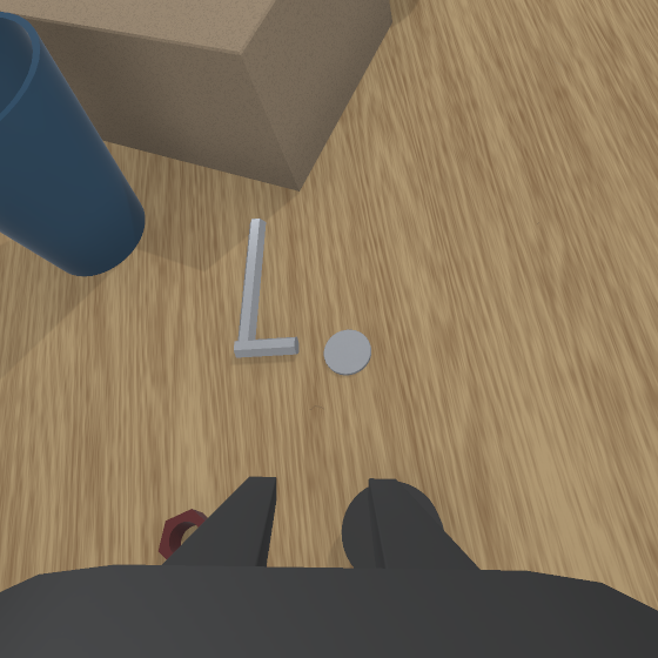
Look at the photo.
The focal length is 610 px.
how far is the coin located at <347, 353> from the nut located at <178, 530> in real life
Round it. 10 cm
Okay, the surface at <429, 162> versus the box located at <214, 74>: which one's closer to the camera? The box located at <214, 74>, it seems.
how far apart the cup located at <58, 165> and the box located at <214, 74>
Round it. Approximately 7 cm.
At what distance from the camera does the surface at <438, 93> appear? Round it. The camera is 30 cm from the surface at <438, 93>.
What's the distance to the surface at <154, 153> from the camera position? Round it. Maybe 33 cm.
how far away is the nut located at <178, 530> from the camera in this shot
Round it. I'd estimate 23 cm.
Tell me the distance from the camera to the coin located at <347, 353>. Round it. It's roughly 25 cm from the lens.
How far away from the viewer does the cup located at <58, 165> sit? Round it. Roughly 24 cm.
